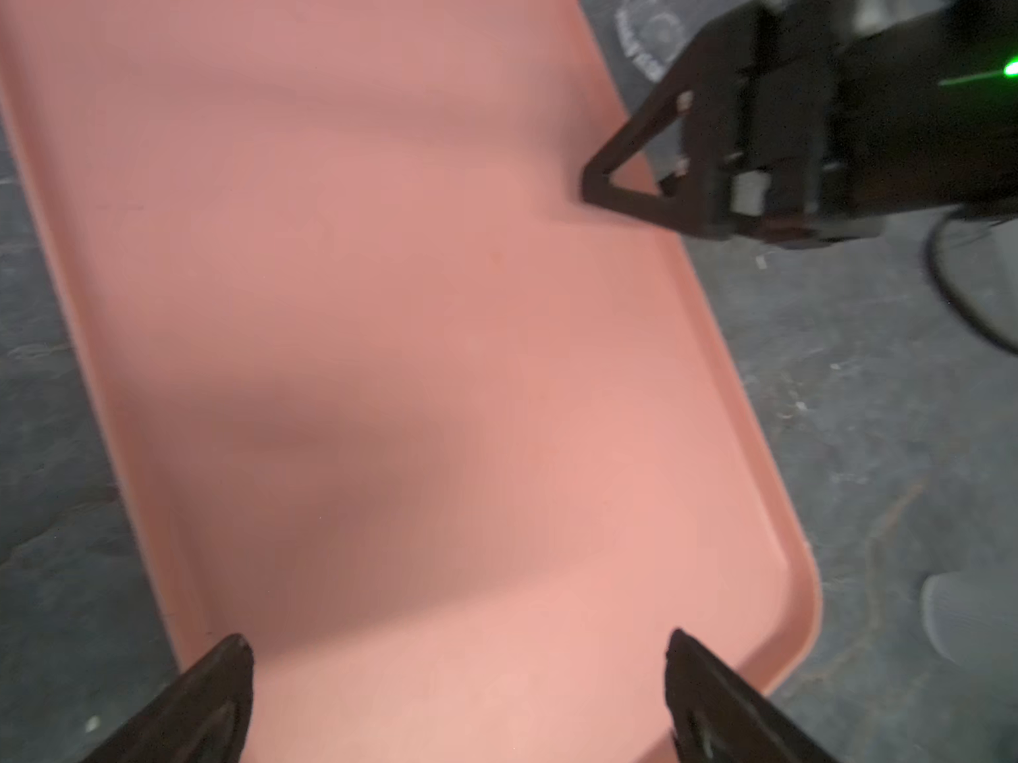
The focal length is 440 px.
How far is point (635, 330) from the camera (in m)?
0.234
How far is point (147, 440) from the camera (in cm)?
14.9
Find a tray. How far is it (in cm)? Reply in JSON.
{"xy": [449, 481], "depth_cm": 18.3}
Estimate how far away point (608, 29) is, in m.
0.277
